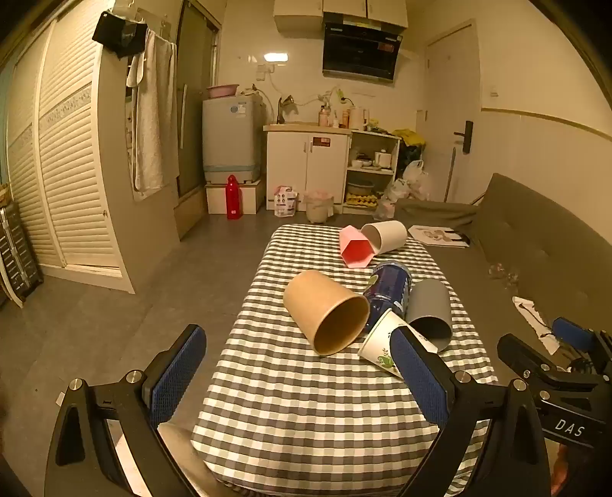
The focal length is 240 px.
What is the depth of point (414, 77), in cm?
167.7
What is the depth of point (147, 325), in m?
0.91
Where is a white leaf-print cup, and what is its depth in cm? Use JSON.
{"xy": [382, 346], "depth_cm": 23.7}
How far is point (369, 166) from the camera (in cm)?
205.9
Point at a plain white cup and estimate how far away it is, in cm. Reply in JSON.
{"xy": [386, 236], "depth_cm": 48.7}
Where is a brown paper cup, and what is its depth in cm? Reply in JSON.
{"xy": [325, 312], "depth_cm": 24.8}
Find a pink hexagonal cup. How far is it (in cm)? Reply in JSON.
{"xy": [355, 249], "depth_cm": 46.7}
